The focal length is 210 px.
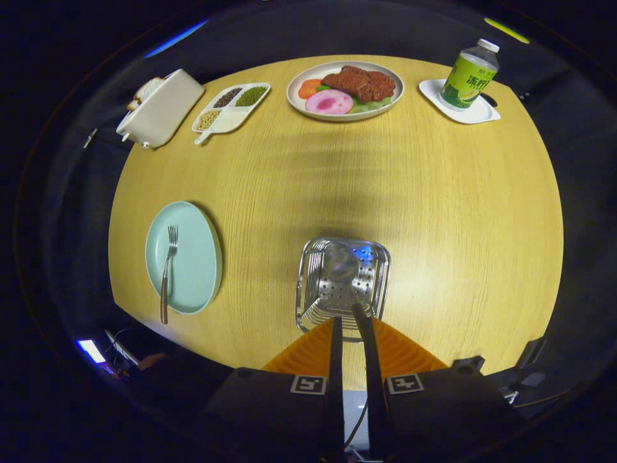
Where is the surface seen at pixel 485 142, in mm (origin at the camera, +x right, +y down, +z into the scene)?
(276, -178, 223)

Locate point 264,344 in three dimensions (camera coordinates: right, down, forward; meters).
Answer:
(-0.078, 0.195, 0.276)

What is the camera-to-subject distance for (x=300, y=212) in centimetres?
29.0

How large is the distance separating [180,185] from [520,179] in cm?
62.2

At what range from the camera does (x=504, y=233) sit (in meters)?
0.203

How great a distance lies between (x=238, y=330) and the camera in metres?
0.291

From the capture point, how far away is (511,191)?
0.204 meters

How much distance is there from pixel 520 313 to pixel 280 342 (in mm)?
380

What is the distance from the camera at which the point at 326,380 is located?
0.210 ft

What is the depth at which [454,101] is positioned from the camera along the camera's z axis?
8.56 inches

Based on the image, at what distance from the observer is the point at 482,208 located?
8.59 inches

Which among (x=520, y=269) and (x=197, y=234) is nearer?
(x=520, y=269)

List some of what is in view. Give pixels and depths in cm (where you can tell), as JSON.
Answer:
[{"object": "wire cutlery holder", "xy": [342, 283]}, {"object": "white toaster", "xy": [160, 110]}, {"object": "divided dish", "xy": [232, 108], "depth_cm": 34.6}, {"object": "pale green plate", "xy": [195, 258], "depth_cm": 32.1}, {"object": "fork", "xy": [166, 270]}, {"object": "bottle", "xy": [468, 74]}]

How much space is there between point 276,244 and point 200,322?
0.749 ft

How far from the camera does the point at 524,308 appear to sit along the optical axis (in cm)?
17.0

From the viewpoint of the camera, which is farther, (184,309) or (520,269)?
(184,309)

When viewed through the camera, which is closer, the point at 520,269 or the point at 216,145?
the point at 520,269

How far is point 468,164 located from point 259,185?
0.319m
